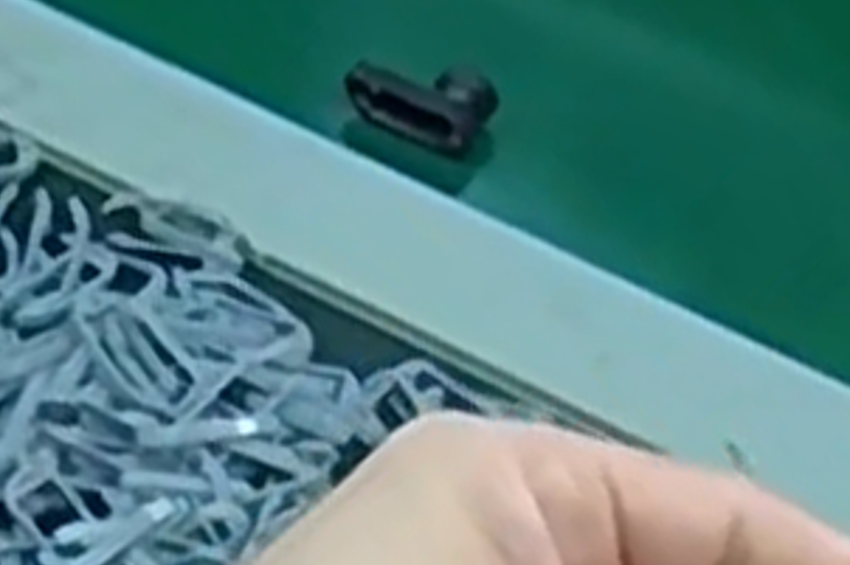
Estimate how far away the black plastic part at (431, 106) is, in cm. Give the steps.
Edge pixels: (343, 86), (500, 104)
Physical span ~ 3.9 cm
Span in the image = sqrt((500 - 343)**2 + (104 - 86)**2) = 158 px
Focal length ~ 2140 px
Depth = focal length * physical span / span in the image = 2140 * 3.9 / 158 = 52.8 cm
